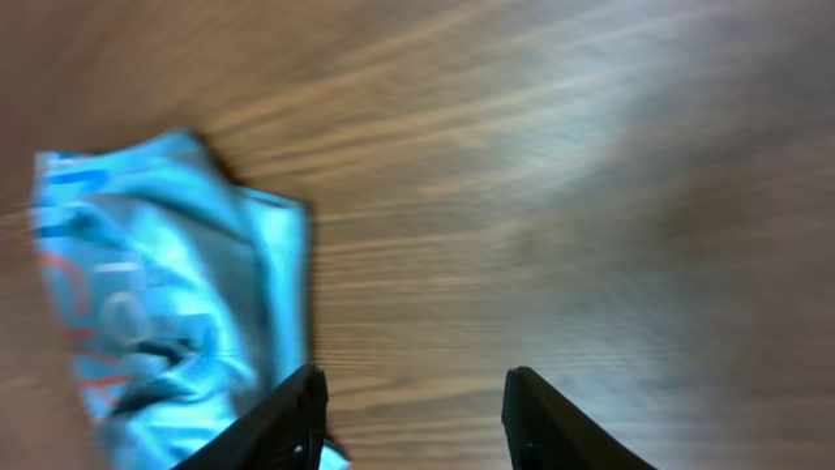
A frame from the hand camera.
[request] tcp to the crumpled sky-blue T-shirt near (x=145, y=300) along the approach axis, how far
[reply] ~15.0 centimetres
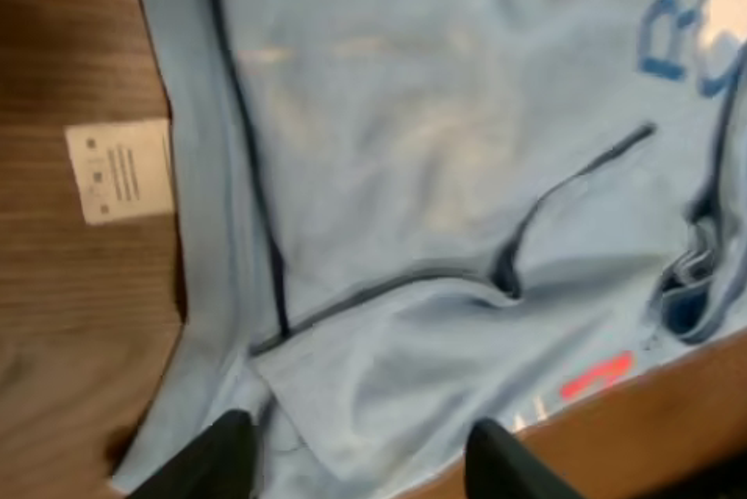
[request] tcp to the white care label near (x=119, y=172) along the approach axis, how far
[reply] ~5.7 centimetres
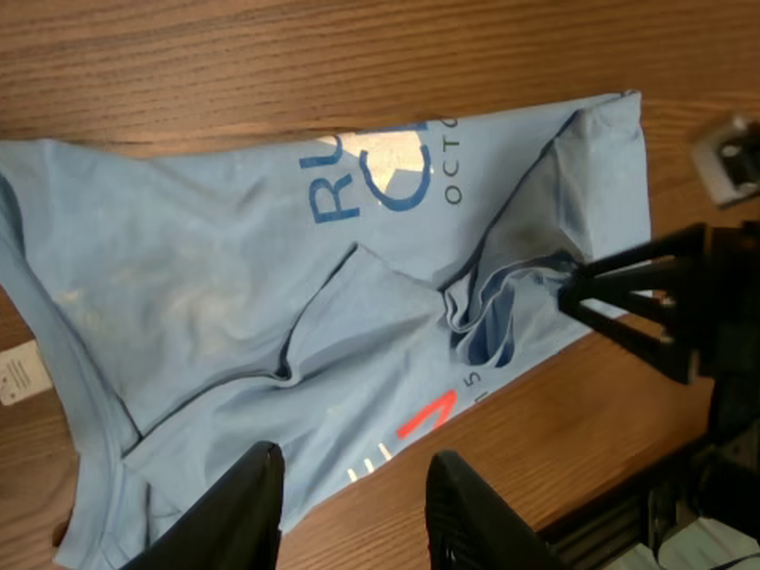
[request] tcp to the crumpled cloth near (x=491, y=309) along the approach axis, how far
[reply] ~25.5 centimetres
